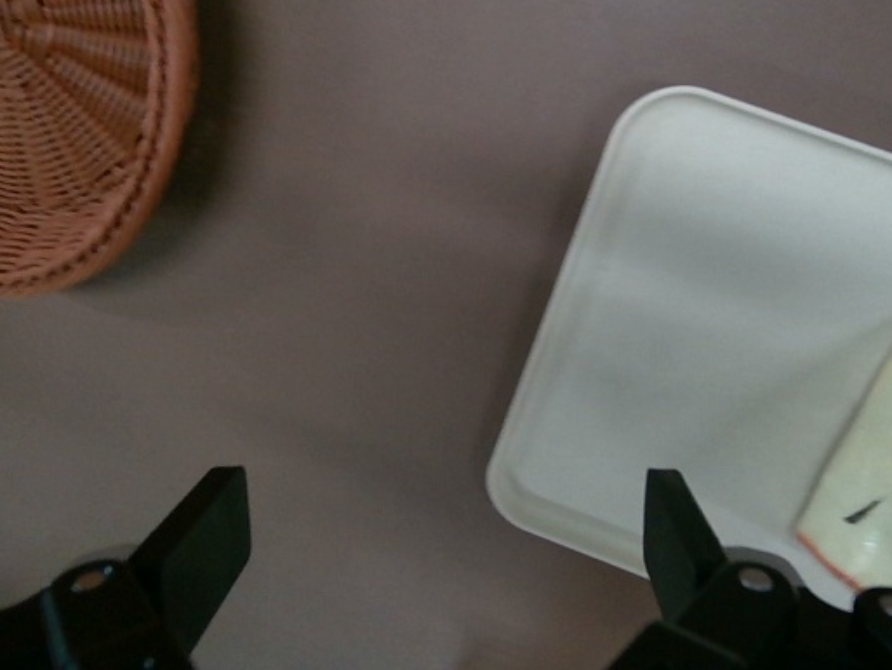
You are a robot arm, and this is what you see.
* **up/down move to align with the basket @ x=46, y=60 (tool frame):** 127 mm up
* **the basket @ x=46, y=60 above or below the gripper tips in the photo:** Above
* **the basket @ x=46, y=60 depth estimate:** 366 mm
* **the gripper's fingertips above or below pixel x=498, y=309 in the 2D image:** Below
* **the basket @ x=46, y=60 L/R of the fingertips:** Left
